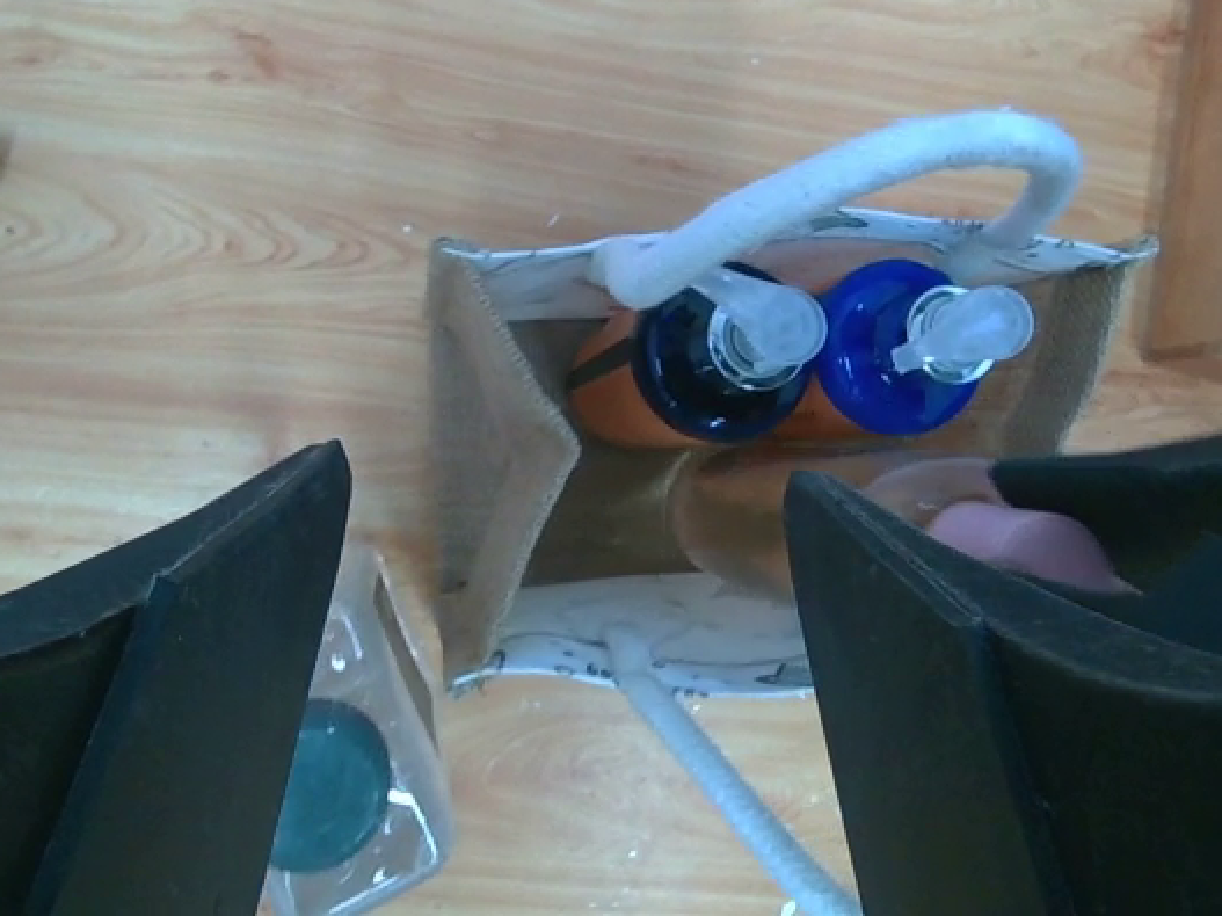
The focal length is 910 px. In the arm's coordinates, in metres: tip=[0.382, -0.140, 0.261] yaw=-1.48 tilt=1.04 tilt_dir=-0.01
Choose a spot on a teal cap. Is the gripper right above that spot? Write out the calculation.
Teal cap: at (335, 789)
Going straight down, the gripper lands at: (476, 498)
Error right in the image ≈ -0.038 m
Error up in the image ≈ -0.068 m
Image right, in the arm's axes = (cos(yaw), sin(yaw)) = (cos(-1.48), sin(-1.48)) = (0.091, -0.996)
Image up, in the arm's axes = (-sin(yaw), cos(yaw)) = (0.996, 0.091)
Move = error right · image right + error up · image up = -0.038 · (0.091, -0.996) + (-0.068) · (0.996, 0.091) = (-0.071, 0.032) m
Target = tip + move = (0.382, -0.140) + (-0.071, 0.032) = (0.311, -0.108) m
Length of the move = √((-0.071)² + 0.032²) = 0.078 m
Lined up (within 0.02 m)? 0.078 ≥ 0.02, so no
